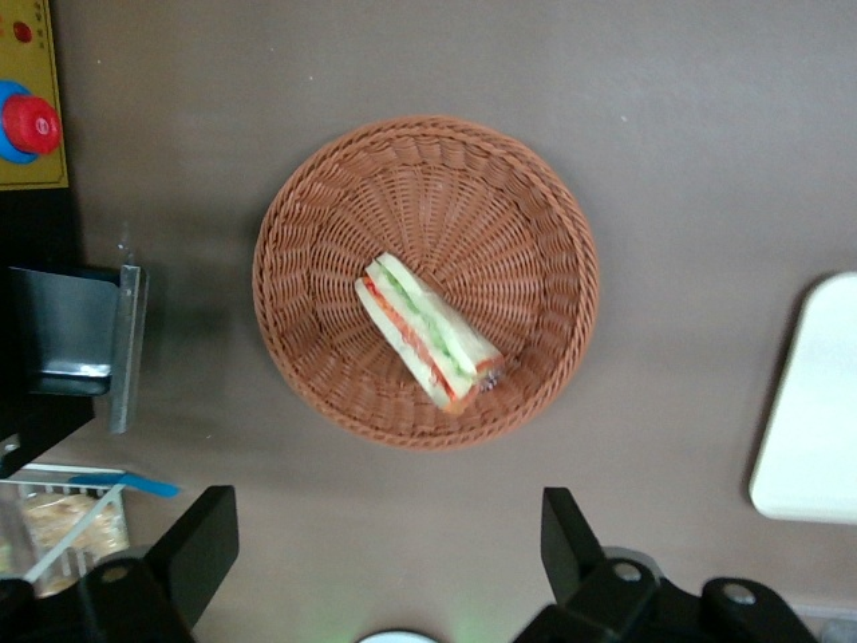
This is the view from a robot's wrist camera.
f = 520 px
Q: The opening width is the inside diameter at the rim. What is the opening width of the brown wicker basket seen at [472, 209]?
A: About 0.273 meters
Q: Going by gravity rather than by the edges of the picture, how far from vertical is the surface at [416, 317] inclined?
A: About 45 deg
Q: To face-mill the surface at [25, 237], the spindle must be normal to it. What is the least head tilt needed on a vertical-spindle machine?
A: About 86 deg
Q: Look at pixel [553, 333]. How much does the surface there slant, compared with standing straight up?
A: About 28 deg
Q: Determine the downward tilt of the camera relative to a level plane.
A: About 71 deg
